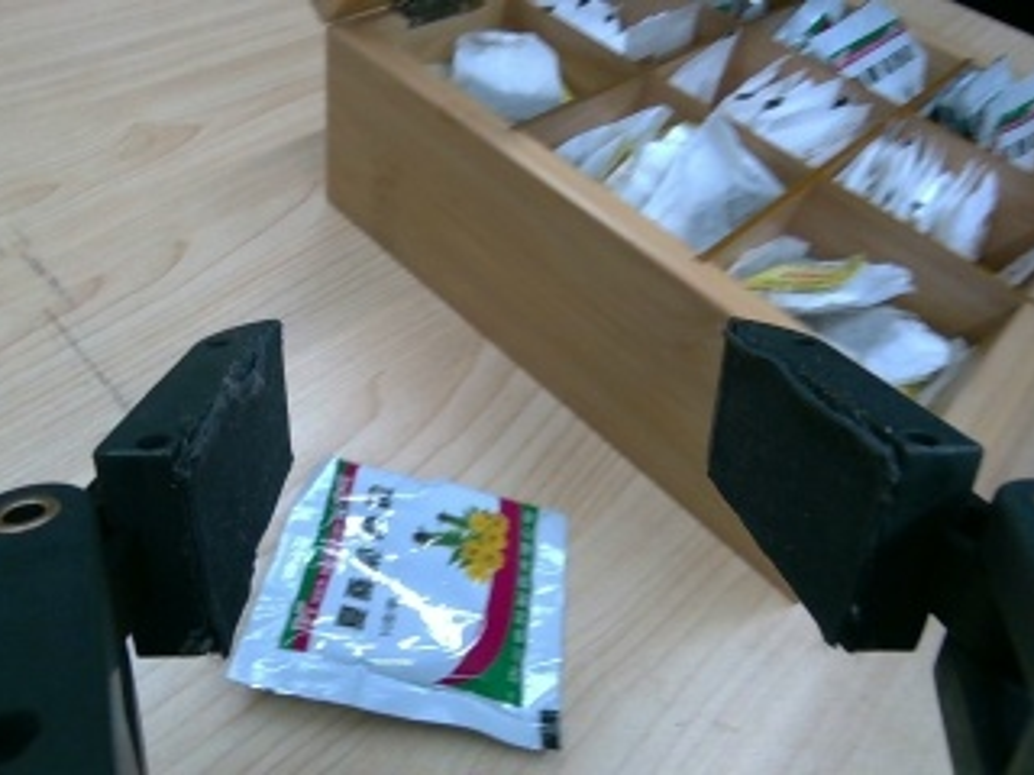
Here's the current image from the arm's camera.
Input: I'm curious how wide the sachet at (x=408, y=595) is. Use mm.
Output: 82 mm
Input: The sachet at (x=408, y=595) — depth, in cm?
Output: 18.7 cm
